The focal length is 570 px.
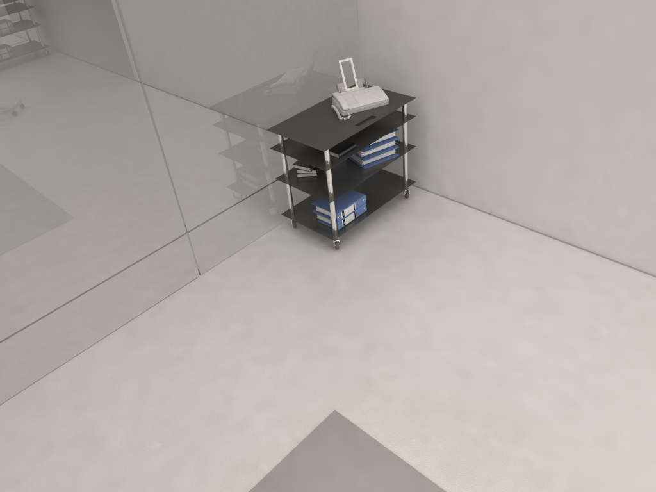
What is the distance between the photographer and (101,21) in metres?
2.96

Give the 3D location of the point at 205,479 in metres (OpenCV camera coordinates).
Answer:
(-0.62, 1.17, 2.85)

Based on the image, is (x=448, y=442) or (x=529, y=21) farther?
(x=529, y=21)

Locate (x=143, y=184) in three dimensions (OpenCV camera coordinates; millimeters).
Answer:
(-1135, -381, 3502)

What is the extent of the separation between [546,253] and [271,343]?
6.61ft

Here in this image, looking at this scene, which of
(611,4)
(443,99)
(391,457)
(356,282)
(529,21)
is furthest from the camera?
(443,99)

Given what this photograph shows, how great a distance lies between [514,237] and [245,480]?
99.6 inches

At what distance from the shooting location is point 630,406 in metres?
2.96

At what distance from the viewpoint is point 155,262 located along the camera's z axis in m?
3.79

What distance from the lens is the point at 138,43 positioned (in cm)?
315

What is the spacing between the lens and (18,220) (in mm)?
3022

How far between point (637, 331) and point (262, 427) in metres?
2.24

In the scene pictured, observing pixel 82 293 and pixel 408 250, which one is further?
pixel 408 250

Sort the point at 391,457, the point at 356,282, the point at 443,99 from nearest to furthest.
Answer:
the point at 391,457 < the point at 356,282 < the point at 443,99

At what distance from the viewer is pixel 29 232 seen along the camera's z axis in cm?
309

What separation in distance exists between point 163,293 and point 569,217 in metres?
2.86

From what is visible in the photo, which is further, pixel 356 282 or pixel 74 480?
pixel 356 282

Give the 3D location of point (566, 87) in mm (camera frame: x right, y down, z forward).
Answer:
(1463, -972, 3484)

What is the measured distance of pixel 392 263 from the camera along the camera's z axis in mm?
4046

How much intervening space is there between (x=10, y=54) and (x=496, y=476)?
10.1 ft

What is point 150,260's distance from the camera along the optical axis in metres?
3.75

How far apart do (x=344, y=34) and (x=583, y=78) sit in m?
1.77

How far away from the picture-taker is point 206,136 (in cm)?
371
